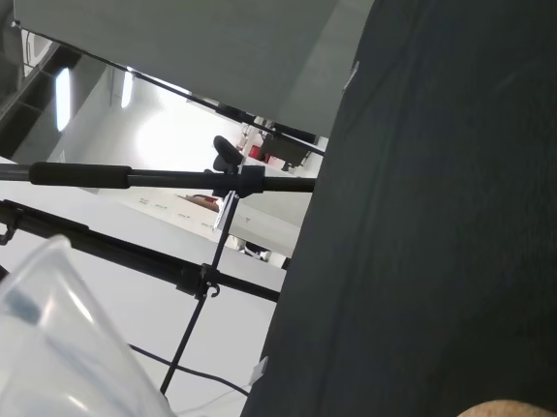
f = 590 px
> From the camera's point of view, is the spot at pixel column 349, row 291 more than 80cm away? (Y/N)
N
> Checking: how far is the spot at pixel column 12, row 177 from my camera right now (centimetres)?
It's 75.9cm away.
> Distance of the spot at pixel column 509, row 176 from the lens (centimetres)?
I'd say 23.6cm.
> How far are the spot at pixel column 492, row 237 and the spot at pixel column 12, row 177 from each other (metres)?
Just about 0.680m.
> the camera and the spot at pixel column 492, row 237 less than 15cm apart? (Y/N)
N
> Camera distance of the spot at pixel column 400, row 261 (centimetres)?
Looks like 31.4cm.
